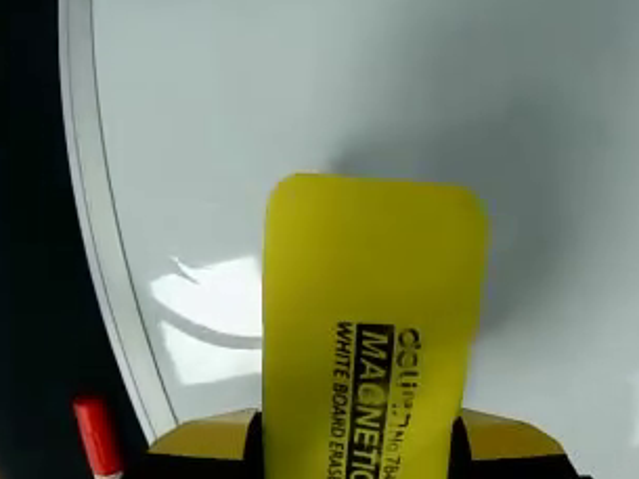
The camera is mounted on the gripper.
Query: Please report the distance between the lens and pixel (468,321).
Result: 9.0 centimeters.
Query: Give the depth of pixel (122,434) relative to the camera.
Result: 17.3 centimeters.
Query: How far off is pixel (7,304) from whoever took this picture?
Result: 17.0 centimeters.
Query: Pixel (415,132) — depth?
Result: 15.2 centimeters.
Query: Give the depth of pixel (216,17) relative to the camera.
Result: 15.0 centimeters.
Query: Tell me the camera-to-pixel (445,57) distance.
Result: 14.9 centimeters.
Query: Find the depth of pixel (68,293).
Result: 16.6 centimeters.
